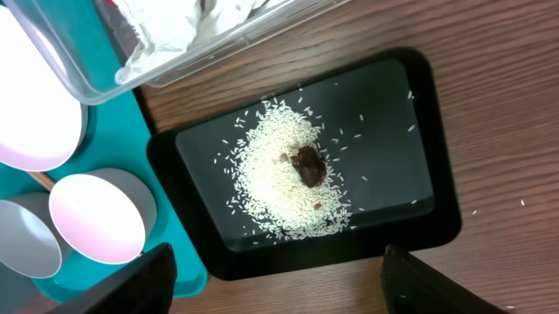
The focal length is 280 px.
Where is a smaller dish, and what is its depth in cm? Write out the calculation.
Position in the image: (101, 201)
Edges: (53, 187), (147, 234)
Apparent size = √((147 − 53)² + (234 − 187)²) = 105 px
Actual size ≈ 11.8 cm
Distance = focal length × actual size ÷ apparent size = 280 × 11.8 ÷ 105 = 31.5 cm
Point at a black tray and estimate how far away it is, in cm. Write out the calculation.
Position in the image: (396, 155)
Edges: (184, 224), (444, 138)
Apparent size = √((444 − 184)² + (224 − 138)²) = 274 px
Actual size ≈ 27.5 cm
Distance = focal length × actual size ÷ apparent size = 280 × 27.5 ÷ 274 = 28.1 cm
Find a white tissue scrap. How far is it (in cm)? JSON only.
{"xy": [171, 25], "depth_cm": 21.6}
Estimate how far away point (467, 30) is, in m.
0.233
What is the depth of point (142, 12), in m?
0.224
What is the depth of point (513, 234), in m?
0.288
